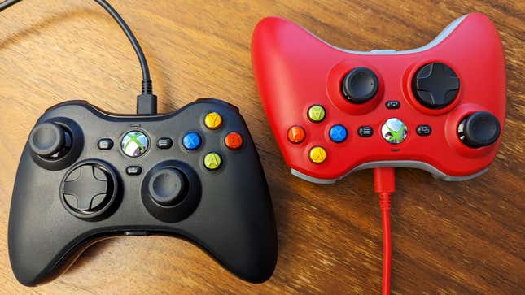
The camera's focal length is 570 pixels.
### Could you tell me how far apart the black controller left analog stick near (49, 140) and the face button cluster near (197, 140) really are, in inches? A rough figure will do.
Approximately 3in.

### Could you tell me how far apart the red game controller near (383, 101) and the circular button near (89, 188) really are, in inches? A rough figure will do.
Approximately 7in.

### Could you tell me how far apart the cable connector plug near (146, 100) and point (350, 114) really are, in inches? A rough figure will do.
Approximately 5in.

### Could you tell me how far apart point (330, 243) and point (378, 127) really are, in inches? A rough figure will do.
Approximately 3in.

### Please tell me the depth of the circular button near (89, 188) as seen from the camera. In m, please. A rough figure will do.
Approximately 0.31m.

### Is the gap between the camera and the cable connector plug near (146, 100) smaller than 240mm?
No.

